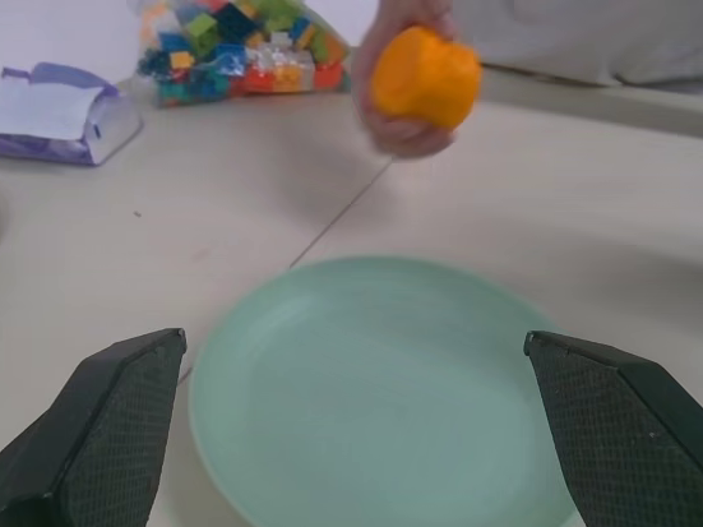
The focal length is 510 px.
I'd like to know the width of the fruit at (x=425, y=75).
7.3 cm
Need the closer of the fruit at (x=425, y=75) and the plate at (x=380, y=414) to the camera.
The plate
